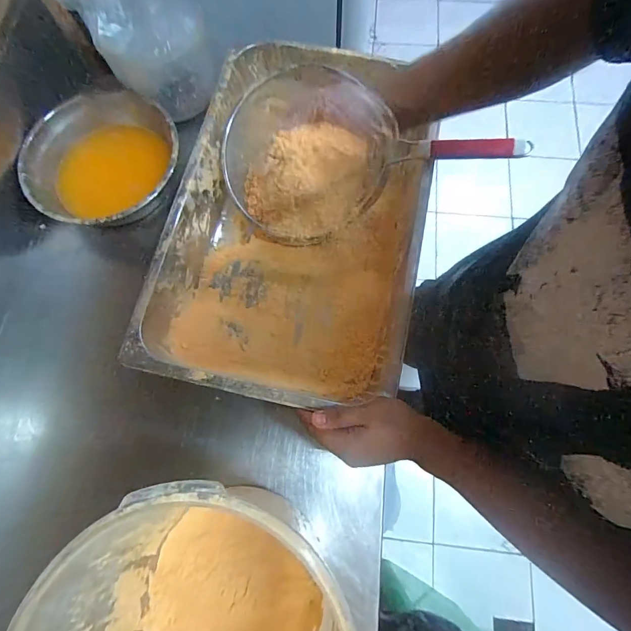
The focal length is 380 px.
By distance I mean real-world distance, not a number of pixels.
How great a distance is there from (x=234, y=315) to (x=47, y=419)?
0.39 meters

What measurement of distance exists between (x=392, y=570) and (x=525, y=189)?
119.9cm

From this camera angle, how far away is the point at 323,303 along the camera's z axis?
0.58 meters

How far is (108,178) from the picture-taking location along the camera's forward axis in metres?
0.61

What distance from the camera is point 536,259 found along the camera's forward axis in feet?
0.96

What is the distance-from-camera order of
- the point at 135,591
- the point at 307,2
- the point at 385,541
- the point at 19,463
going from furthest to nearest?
the point at 385,541
the point at 307,2
the point at 19,463
the point at 135,591

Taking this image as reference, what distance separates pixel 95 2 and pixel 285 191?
1.735 ft

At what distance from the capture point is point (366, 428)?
1.309ft

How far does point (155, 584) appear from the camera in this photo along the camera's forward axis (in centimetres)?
46.2

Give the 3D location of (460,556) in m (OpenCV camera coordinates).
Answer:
(0.486, 0.806, 1.279)

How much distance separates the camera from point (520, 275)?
12.58 inches

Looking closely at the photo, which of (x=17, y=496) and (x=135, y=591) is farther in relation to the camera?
(x=17, y=496)

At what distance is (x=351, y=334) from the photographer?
558 mm

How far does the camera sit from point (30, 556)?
566 mm

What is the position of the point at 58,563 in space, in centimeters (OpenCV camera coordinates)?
(-19.2, 18.5, 28.2)

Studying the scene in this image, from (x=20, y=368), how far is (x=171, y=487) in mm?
514

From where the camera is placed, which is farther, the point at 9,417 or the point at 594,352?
the point at 9,417

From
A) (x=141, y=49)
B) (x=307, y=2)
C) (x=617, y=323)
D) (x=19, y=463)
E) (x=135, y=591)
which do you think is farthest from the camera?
(x=307, y=2)

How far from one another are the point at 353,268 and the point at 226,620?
1.559 ft

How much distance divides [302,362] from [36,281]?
0.48 metres

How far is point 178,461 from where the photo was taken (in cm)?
72.4

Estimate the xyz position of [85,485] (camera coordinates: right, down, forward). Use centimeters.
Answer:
(-39.2, 28.9, 64.5)

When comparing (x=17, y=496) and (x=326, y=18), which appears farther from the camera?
(x=326, y=18)
